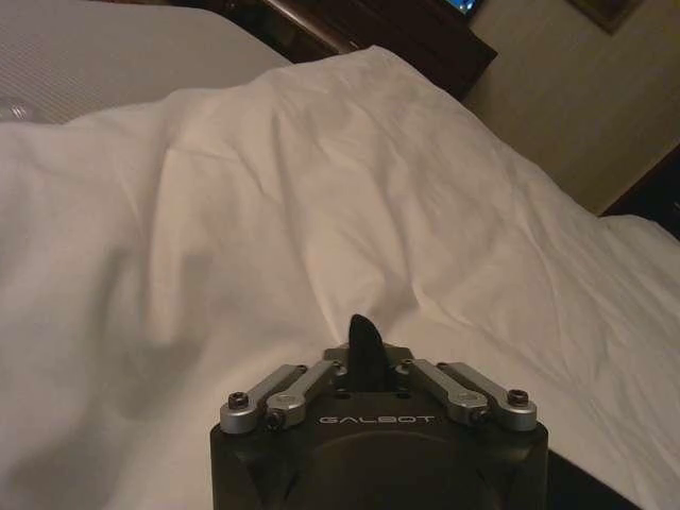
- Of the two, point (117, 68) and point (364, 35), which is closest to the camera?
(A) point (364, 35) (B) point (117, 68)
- (B)
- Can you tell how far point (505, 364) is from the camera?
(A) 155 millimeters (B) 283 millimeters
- (B)
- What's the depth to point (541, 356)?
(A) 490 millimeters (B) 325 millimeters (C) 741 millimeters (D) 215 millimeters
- (B)
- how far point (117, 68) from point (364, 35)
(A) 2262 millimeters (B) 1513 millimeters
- (A)
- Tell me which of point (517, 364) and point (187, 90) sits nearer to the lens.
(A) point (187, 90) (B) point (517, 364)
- (B)
